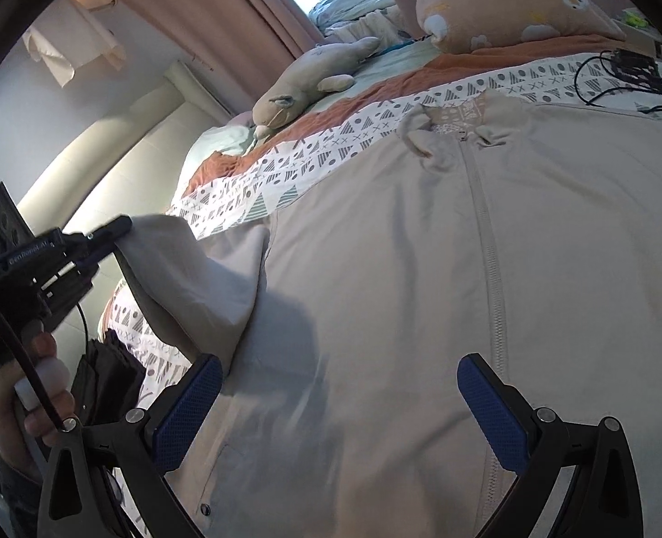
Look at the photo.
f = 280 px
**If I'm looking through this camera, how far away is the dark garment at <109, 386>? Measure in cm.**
38 cm

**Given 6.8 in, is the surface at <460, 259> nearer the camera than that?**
No

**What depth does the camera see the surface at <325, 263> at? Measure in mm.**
334 mm

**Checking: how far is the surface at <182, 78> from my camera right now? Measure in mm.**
1183 mm

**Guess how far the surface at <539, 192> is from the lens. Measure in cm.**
21 cm

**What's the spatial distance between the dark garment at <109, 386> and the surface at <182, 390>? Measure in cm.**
50 cm

